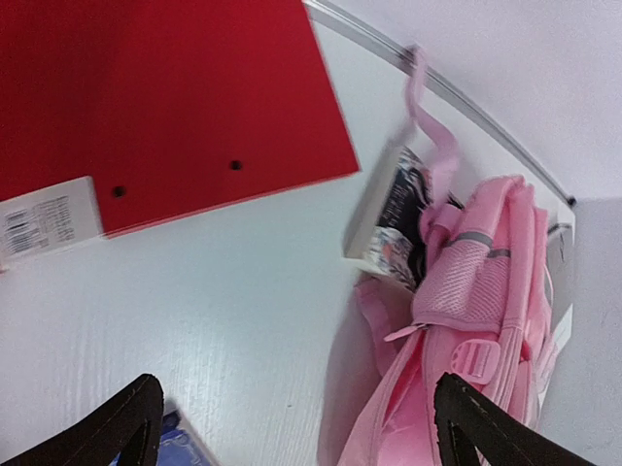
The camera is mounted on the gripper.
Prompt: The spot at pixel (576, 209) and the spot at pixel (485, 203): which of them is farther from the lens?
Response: the spot at pixel (576, 209)

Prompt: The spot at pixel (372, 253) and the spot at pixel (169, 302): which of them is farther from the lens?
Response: the spot at pixel (372, 253)

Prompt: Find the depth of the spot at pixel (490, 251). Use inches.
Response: 10.1in

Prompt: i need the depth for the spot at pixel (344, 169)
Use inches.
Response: 11.1in

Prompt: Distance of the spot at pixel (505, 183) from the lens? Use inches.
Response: 10.6in

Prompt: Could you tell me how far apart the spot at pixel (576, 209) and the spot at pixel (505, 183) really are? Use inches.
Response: 27.6in

